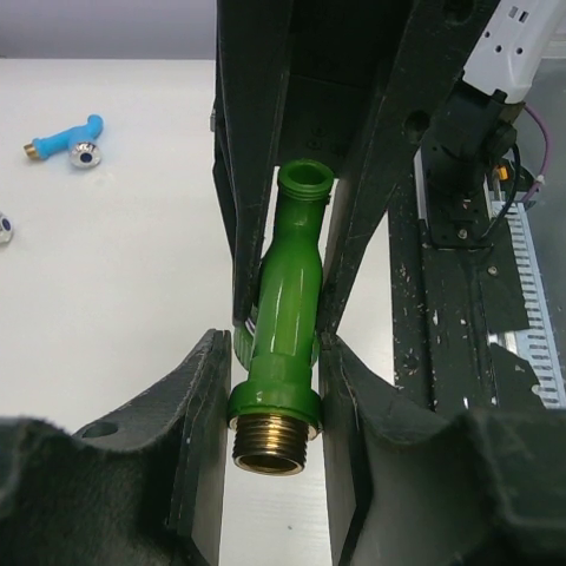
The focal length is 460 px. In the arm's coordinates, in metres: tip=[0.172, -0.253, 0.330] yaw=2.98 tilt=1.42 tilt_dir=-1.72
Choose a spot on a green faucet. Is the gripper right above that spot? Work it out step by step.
Green faucet: pixel (287, 318)
Spot straight below the gripper: (275, 342)
Error right in the image ~ 0.004 m
Error up in the image ~ 0.002 m
Image right, in the arm's axes = (cos(yaw), sin(yaw)) = (cos(2.98), sin(2.98)) = (-0.987, 0.161)
Image up, in the arm's axes = (-sin(yaw), cos(yaw)) = (-0.161, -0.987)
Move = error right * image right + error up * image up = 0.004 * (-0.987, 0.161) + 0.002 * (-0.161, -0.987) = (-0.004, -0.001) m
New position = tip + move = (0.172, -0.253) + (-0.004, -0.001) = (0.168, -0.254) m
Length of the move = sqrt((-0.004)**2 + (-0.001)**2) = 0.004 m
Lined up (within 0.02 m)? 0.004 < 0.02, so yes
